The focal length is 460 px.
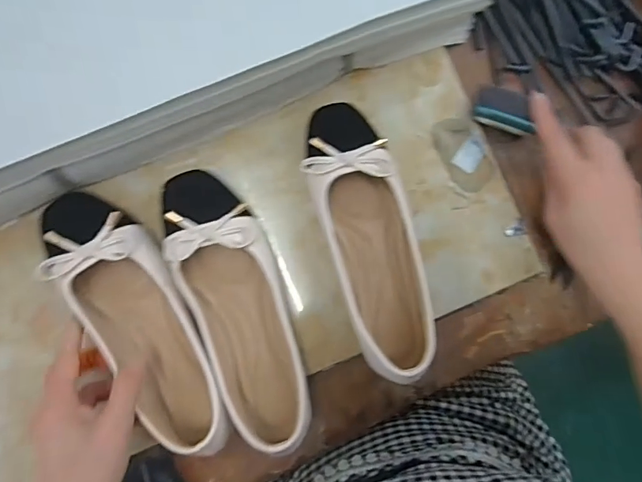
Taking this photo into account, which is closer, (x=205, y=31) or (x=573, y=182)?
(x=573, y=182)

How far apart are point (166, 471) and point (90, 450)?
0.400 ft

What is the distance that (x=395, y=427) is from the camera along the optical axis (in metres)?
0.450

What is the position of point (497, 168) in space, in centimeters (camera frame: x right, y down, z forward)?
(17.2, -7.0, 43.8)

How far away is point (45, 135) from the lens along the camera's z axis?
411 millimetres

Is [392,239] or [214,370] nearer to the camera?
[214,370]

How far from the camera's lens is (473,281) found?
42.6 centimetres

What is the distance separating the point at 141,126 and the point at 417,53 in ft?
0.870

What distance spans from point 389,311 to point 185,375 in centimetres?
19.0

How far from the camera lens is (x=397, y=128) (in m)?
0.433

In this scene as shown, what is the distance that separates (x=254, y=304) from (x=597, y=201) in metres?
0.303

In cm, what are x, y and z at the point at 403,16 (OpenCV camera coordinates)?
(7.0, -18.9, 38.4)

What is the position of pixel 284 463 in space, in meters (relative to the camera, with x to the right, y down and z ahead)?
(-0.033, 0.205, 0.428)

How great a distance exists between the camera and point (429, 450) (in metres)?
0.412

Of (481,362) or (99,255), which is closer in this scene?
(99,255)

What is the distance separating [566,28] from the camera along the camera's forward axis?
432 mm

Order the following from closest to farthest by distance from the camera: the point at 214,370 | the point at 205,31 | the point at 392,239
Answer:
the point at 214,370 → the point at 392,239 → the point at 205,31

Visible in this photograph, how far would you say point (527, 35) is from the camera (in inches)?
17.53

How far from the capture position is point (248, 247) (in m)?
0.385

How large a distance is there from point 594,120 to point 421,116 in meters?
0.178

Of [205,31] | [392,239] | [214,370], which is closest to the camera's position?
[214,370]

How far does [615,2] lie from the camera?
43.8cm

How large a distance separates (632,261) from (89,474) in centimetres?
43.3
